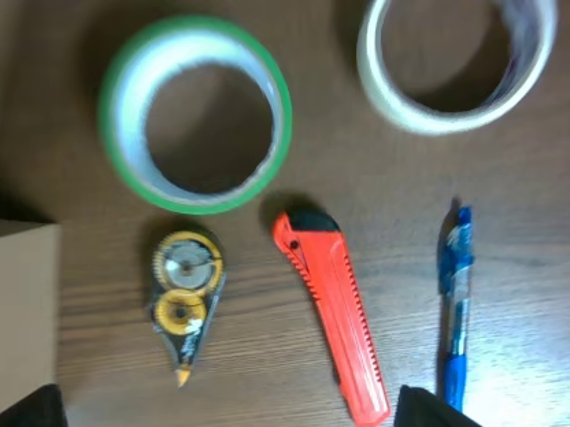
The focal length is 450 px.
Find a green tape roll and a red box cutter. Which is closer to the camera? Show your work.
Green tape roll: pixel (188, 41), depth ≈ 21.3 cm
Red box cutter: pixel (310, 240), depth ≈ 25.0 cm
Depths: 21.3 < 25.0
Closer: green tape roll
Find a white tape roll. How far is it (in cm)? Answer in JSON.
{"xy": [389, 97], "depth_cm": 22.6}
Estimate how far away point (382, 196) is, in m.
0.259
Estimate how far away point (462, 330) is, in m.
0.260
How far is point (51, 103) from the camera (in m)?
0.261
